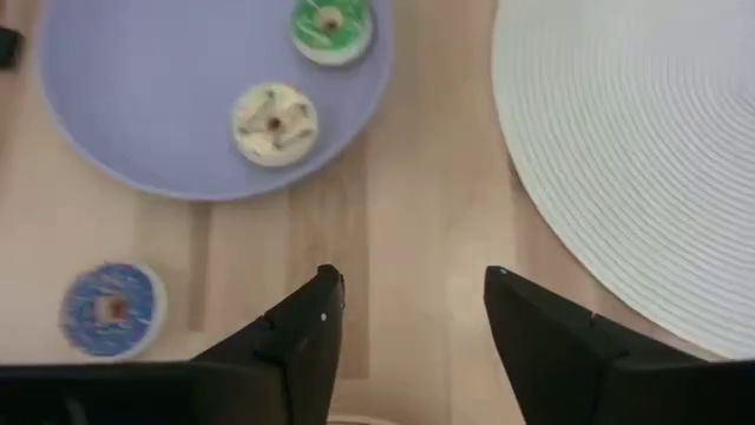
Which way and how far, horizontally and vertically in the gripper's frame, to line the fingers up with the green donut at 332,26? Left by 4 centimeters, up by 8 centimeters.
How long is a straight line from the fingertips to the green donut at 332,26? 18 centimeters.
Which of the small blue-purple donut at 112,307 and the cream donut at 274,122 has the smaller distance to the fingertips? The cream donut.
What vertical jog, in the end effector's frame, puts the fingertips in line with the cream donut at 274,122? Up by 3 centimeters.
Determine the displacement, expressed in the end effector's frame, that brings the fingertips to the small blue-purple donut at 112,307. Left by 14 centimeters, down by 5 centimeters, forward by 6 centimeters.
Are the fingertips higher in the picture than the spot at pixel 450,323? Yes.
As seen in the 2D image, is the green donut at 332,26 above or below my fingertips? Above.
